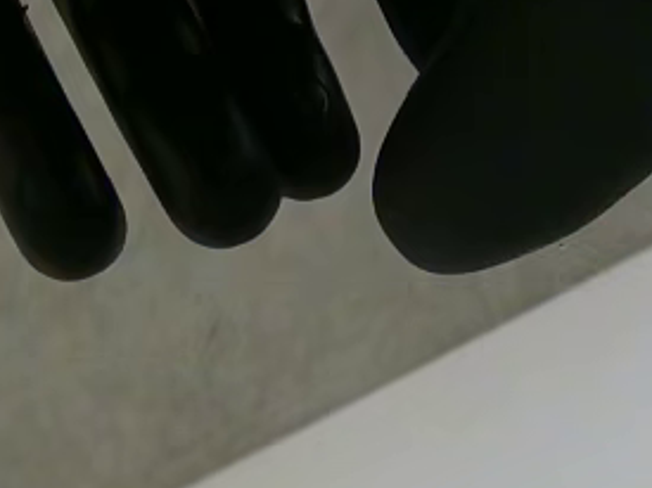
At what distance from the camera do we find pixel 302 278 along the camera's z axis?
0.714 meters

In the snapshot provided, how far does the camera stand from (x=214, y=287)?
27.58 inches

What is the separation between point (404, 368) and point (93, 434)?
0.797 feet

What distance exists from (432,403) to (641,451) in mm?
190

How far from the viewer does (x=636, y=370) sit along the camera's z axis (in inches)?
23.20

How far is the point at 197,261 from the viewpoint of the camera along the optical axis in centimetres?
69.6

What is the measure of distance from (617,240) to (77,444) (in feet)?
1.506

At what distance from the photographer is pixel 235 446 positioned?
71.6 centimetres

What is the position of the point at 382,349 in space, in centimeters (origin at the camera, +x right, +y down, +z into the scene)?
(4.5, 8.3, 73.4)

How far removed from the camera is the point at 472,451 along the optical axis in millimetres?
583

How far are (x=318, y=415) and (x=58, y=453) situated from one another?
0.648 ft

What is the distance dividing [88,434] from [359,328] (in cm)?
21.9

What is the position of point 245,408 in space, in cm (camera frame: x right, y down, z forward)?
(-6.2, 12.7, 71.5)

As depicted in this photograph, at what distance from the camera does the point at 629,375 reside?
587mm

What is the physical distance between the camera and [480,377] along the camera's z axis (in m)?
0.673

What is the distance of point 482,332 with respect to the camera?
0.748m

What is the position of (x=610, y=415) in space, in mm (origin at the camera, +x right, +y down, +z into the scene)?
(170, 103, 552)
